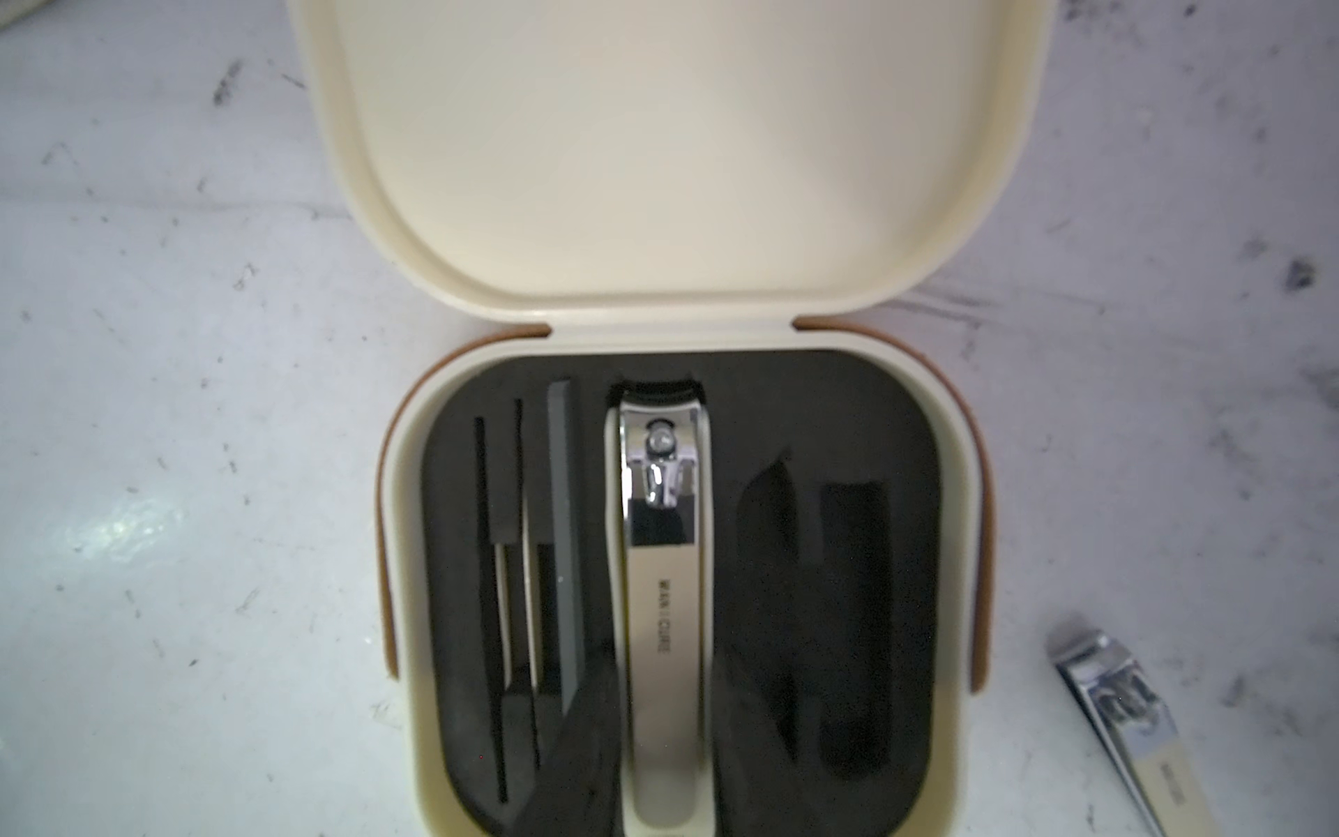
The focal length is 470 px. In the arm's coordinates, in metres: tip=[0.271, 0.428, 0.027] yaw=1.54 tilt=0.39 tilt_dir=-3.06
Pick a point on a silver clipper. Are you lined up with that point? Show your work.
Silver clipper: pixel (663, 522)
Going straight down, the gripper lands at: (664, 678)
Gap right in the picture: about 0.000 m
Gap up in the picture: about 0.033 m
Picture right, in the arm's axes = (cos(yaw), sin(yaw)) = (cos(1.54), sin(1.54)) = (0.031, 1.000)
Picture up, in the arm's axes = (-sin(yaw), cos(yaw)) = (-1.000, 0.031)
Move = gap right * picture right + gap up * picture up = 0.000 * (0.031, 1.000) + 0.033 * (-1.000, 0.031) = (-0.033, 0.001) m
Target = tip + move = (0.271, 0.428) + (-0.033, 0.001) = (0.238, 0.429) m
Distance to move = sqrt((-0.033)^2 + 0.001^2) = 0.033 m
Lined up (within 0.02 m)? 0.033 >= 0.02, so no
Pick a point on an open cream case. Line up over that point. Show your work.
Open cream case: pixel (673, 144)
Going straight down, the gripper lands at: (664, 678)
Gap right in the picture: about 0.001 m
Gap up in the picture: about 0.092 m
Picture right, in the arm's axes = (cos(yaw), sin(yaw)) = (cos(1.54), sin(1.54)) = (0.031, 1.000)
Picture up, in the arm's axes = (-sin(yaw), cos(yaw)) = (-1.000, 0.031)
Move = gap right * picture right + gap up * picture up = 0.001 * (0.031, 1.000) + 0.092 * (-1.000, 0.031) = (-0.092, 0.004) m
Target = tip + move = (0.271, 0.428) + (-0.092, 0.004) = (0.179, 0.432) m
Distance to move = sqrt((-0.092)^2 + 0.004^2) = 0.092 m
Lined up before the move (within 0.02 m)? 0.092 >= 0.02, so no
